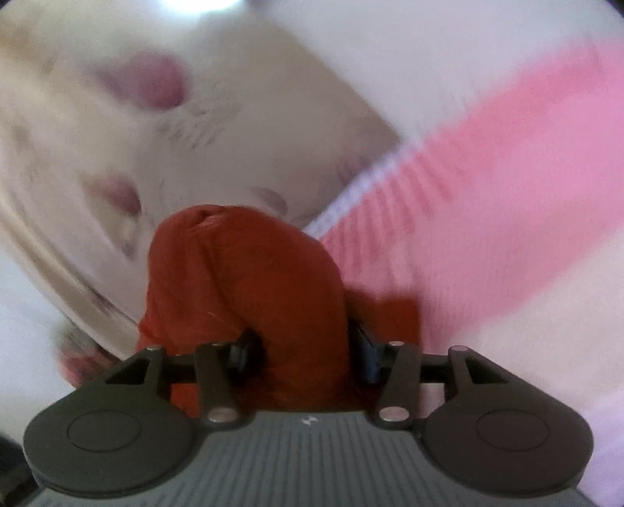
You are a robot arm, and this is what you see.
- Depth estimate for pixel column 518, row 280, please. Reply in plain English.
- 14.6 centimetres from the camera.
- What's the z-distance of pixel column 301, row 122 from the camera? Reply in plain English.
- About 41.7 centimetres.
- If you measured from the camera, would pixel column 556, row 265 or pixel column 226, row 107 be closer? Reply in plain English.
- Pixel column 556, row 265.
- Depth estimate for pixel column 213, row 40, please. Reply in plain English.
- 33.1 centimetres or so.
- What's the depth to pixel column 222, row 389? Reply in plain English.
- Close to 6.9 centimetres.
- Using depth, how far is pixel column 301, row 122 from pixel column 518, row 280? Reply in plain English.
- I'd say 38.2 centimetres.
- What is the distance between pixel column 213, row 40 and pixel column 226, row 107, measured point to point? Reply in plain English.
- Roughly 11.9 centimetres in a straight line.
- depth from camera for pixel column 155, row 394
Reply in plain English.
- About 6.1 centimetres.
